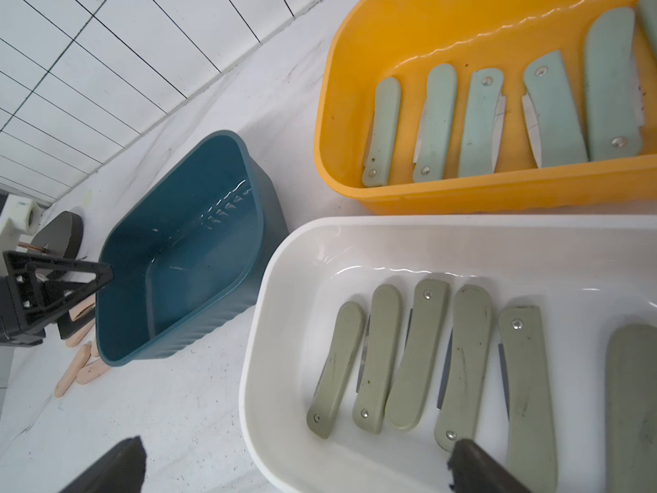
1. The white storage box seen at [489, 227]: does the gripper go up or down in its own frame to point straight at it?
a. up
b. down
a
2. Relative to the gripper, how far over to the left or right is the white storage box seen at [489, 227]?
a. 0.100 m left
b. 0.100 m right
b
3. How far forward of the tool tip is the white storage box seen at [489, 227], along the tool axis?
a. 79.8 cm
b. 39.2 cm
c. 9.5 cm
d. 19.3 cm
c
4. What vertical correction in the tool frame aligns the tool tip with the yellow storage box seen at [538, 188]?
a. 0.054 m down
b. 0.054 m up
b
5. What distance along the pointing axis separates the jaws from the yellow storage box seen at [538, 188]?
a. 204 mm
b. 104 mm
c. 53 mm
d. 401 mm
b
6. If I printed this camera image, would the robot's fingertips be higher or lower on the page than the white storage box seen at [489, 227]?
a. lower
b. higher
a
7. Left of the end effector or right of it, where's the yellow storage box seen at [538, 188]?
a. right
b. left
a
